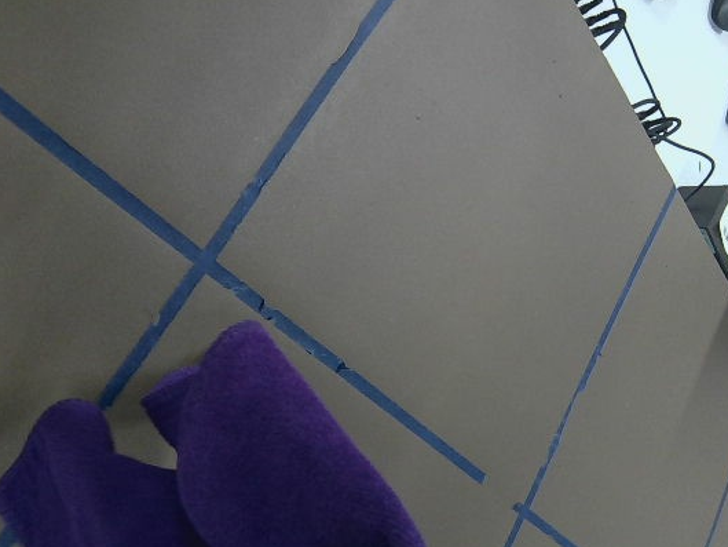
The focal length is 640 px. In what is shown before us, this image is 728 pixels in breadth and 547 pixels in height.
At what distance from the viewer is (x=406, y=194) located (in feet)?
1.58

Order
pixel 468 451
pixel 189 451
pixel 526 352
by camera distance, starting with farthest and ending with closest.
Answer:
pixel 526 352 > pixel 468 451 > pixel 189 451

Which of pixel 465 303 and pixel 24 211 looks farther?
pixel 465 303

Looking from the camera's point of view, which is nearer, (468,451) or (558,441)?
(468,451)

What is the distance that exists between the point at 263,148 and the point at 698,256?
0.59 m

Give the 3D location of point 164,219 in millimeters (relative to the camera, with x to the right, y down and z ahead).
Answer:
(-115, -31, 372)

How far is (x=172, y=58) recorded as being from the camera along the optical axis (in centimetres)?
36.9

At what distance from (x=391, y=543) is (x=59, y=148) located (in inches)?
10.49

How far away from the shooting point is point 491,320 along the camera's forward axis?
0.55m

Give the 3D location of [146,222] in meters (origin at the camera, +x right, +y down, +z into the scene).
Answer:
(-0.124, -0.029, 0.366)

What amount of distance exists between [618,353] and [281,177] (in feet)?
1.44

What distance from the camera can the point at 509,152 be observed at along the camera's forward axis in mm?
548

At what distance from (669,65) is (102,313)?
83.5 cm

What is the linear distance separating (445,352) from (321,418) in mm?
299

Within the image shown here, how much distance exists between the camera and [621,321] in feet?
2.21

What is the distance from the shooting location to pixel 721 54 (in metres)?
0.98

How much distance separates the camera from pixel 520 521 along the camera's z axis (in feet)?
1.95

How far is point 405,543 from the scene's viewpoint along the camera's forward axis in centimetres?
18.4

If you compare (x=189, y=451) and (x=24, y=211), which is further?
(x=24, y=211)

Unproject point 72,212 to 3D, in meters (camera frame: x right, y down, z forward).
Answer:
(-0.154, -0.032, 0.341)

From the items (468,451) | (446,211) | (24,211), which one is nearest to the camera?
(24,211)

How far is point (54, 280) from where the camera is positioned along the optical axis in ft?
1.11

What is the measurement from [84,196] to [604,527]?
61.8 centimetres
